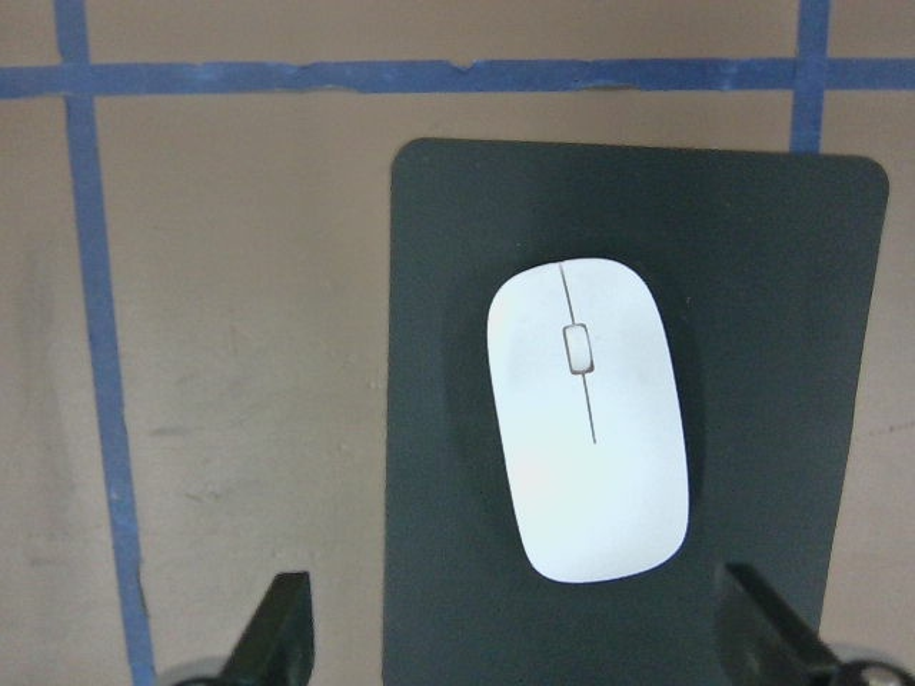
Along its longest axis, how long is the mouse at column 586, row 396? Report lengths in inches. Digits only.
4.4
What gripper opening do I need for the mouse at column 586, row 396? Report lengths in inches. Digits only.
2.3
